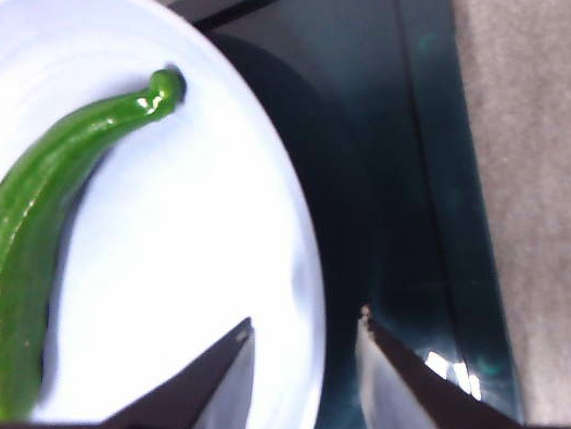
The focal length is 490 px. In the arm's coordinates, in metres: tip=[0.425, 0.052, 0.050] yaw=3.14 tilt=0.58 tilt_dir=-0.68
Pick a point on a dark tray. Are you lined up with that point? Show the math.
Dark tray: at (347, 58)
Where the gripper would land: (328, 343)
Gap right in the image ≈ 0.000 m
Gap up in the image ≈ 0.081 m
Image right, in the arm's axes = (cos(yaw), sin(yaw)) = (cos(3.14), sin(3.14)) = (-1.000, 0.002)
Image up, in the arm's axes = (-sin(yaw), cos(yaw)) = (-0.002, -1.000)
Move = gap right · image right + gap up · image up = 0.000 · (-1.000, 0.002) + 0.081 · (-0.002, -1.000) = (0.000, -0.081) m
Goal = tip + move = (0.425, 0.052) + (0.000, -0.081) = (0.425, -0.029) m
Length of the move = √(0.000² + (-0.081)²) = 0.081 m
Lined up (within 0.02 m)? 0.081 ≥ 0.02, so no
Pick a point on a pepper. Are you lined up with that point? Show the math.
Pepper: at (5, 285)
Where the gripper would land: (328, 343)
Gap right in the image ≈ -0.123 m
Gap up in the image ≈ 0.009 m
Image right, in the arm's axes = (cos(yaw), sin(yaw)) = (cos(3.14), sin(3.14)) = (-1.000, 0.002)
Image up, in the arm's axes = (-sin(yaw), cos(yaw)) = (-0.002, -1.000)
Move = gap right · image right + gap up · image up = -0.123 · (-1.000, 0.002) + 0.009 · (-0.002, -1.000) = (0.123, -0.009) m
Goal = tip + move = (0.425, 0.052) + (0.123, -0.009) = (0.548, 0.043) m
Length of the move = √(0.123² + (-0.009)²) = 0.123 m
Lined up (within 0.02 m)? 0.123 ≥ 0.02, so no
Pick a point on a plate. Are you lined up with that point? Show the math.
Plate: at (191, 241)
Where the gripper would land: (328, 343)
Gap right in the image ≈ -0.058 m
Gap up in the image ≈ 0.026 m
Image right, in the arm's axes = (cos(yaw), sin(yaw)) = (cos(3.14), sin(3.14)) = (-1.000, 0.002)
Image up, in the arm's axes = (-sin(yaw), cos(yaw)) = (-0.002, -1.000)
Move = gap right · image right + gap up · image up = -0.058 · (-1.000, 0.002) + 0.026 · (-0.002, -1.000) = (0.058, -0.026) m
Goal = tip + move = (0.425, 0.052) + (0.058, -0.026) = (0.483, 0.026) m
Length of the move = √(0.058² + (-0.026)²) = 0.064 m
Lined up (within 0.02 m)? 0.064 ≥ 0.02, so no
